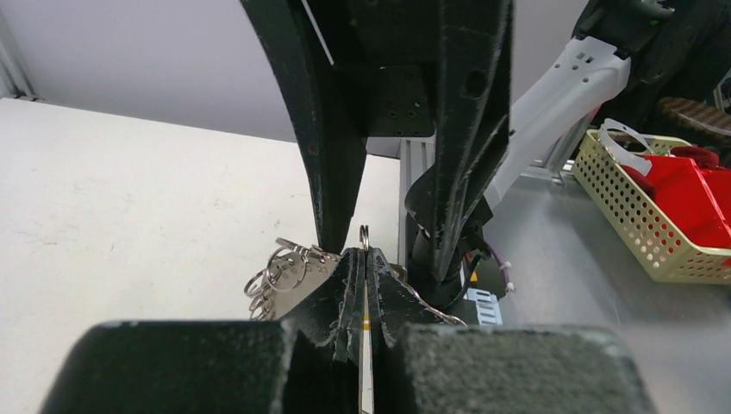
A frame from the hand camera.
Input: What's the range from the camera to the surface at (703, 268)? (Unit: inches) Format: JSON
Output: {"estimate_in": 20.1}
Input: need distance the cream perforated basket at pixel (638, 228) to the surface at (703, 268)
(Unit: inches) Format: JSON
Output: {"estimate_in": 3.6}
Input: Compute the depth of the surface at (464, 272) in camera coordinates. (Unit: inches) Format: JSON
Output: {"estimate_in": 18.2}
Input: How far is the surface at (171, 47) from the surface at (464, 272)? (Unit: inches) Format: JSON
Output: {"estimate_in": 23.5}
